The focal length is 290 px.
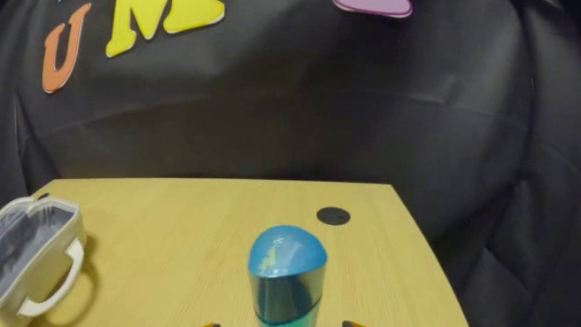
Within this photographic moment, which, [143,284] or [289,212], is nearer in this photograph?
[143,284]

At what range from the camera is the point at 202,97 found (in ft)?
2.017

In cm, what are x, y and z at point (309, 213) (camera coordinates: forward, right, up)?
(49.7, 3.4, -9.6)

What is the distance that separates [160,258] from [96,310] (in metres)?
0.136

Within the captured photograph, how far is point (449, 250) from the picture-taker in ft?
2.369

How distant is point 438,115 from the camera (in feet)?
1.910

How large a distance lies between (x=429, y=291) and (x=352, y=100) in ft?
1.438

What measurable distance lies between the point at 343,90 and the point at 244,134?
0.778ft

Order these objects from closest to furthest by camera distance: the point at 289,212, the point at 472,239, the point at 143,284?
the point at 143,284, the point at 289,212, the point at 472,239

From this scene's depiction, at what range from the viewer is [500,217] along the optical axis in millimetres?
660

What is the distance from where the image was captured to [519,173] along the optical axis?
1.975 feet

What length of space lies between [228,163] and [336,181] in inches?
10.14

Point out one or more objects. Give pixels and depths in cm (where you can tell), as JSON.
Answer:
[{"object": "blue cap", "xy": [288, 252]}, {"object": "suitcase", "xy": [24, 256]}, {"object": "table", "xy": [174, 234], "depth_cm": 43.6}]

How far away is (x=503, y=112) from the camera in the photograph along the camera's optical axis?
0.559m

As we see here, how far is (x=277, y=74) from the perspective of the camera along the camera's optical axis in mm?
583

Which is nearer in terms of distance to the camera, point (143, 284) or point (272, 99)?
point (143, 284)

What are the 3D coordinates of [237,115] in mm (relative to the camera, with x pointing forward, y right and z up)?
(627, -112, 123)

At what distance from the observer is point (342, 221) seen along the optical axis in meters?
0.467
